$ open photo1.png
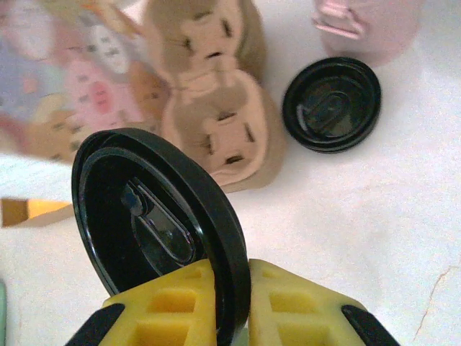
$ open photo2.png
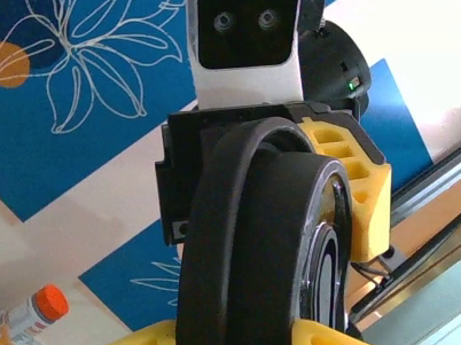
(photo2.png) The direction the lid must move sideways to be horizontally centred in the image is right.
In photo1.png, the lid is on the right.
